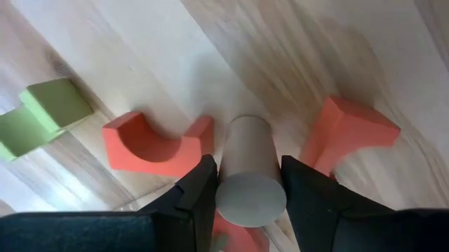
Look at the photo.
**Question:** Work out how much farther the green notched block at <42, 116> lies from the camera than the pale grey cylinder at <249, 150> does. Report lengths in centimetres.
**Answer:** 3.0 cm.

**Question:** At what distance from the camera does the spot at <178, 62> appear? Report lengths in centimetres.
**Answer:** 13.8 cm.

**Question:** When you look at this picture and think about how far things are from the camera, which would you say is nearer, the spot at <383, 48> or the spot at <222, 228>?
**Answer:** The spot at <383, 48>.

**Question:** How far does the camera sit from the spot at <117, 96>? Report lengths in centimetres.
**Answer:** 15.5 cm.

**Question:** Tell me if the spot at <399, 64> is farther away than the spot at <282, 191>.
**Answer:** Yes.

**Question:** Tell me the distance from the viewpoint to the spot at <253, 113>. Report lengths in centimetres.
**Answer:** 14.3 cm.

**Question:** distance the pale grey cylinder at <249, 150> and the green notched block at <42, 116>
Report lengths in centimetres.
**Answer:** 12.7 cm.

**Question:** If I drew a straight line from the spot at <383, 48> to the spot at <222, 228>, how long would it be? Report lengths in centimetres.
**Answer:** 15.5 cm.

